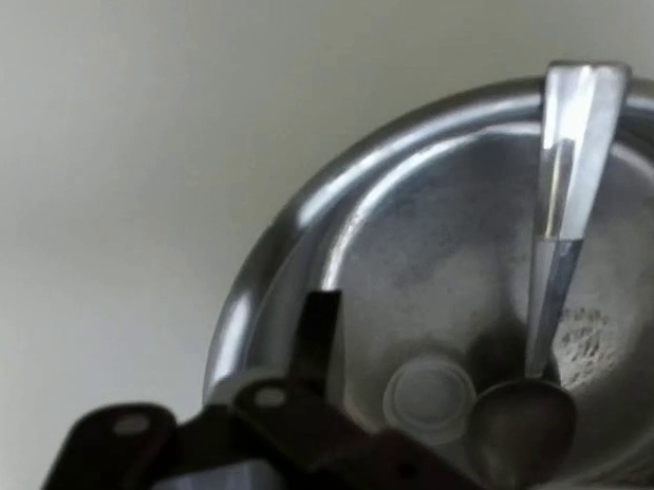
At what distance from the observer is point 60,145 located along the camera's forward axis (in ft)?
0.820

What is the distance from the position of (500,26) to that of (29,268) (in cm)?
16.8

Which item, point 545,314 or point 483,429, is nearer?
point 545,314

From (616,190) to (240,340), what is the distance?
0.120 m

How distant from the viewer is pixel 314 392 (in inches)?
4.88

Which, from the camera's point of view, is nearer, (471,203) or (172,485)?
(172,485)

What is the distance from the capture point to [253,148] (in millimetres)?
242

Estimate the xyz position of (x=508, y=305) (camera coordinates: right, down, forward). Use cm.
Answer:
(5.6, 1.9, 23.3)

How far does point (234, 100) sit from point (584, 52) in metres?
0.106

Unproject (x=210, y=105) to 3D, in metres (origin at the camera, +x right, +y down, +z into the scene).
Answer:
(-0.035, -0.043, 0.240)

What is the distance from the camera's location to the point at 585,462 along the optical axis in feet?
0.787

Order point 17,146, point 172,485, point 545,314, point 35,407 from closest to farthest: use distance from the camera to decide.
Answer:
point 172,485 < point 545,314 < point 17,146 < point 35,407

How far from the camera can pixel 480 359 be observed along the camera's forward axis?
23.7 cm

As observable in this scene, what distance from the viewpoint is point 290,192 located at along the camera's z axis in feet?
0.799

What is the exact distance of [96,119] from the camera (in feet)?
0.808

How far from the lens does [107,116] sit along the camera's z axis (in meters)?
0.246

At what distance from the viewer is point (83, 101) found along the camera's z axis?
9.67 inches

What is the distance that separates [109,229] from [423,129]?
13.2 cm

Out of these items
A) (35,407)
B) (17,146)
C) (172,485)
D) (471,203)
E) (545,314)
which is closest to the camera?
(172,485)

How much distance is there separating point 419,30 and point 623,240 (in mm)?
87

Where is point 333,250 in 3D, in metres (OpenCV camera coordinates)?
(0.002, 0.002, 0.235)

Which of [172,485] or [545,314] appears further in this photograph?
[545,314]

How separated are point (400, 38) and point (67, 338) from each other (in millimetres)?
146
